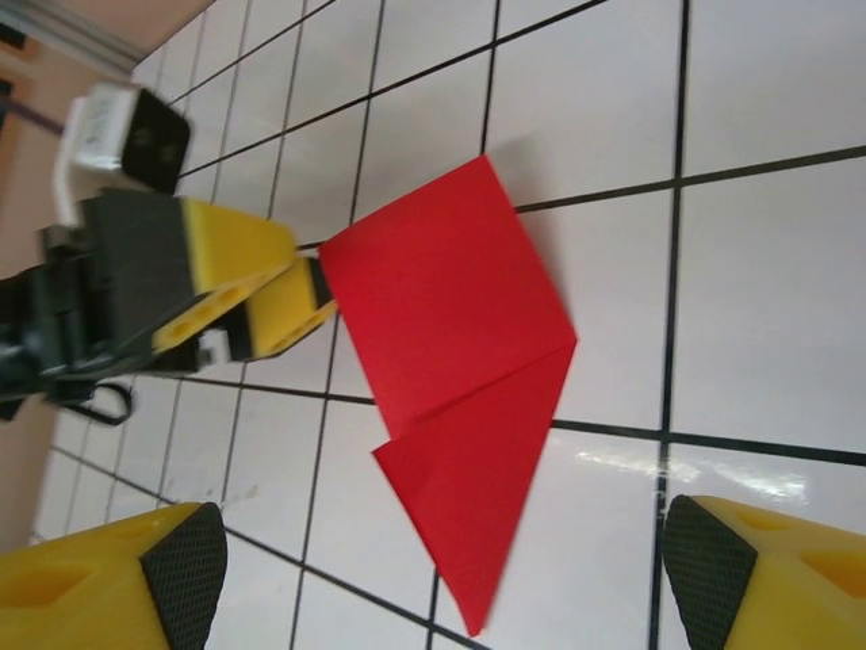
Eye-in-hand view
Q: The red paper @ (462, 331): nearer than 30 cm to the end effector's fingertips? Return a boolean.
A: True
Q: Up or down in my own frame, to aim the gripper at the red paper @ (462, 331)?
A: Down
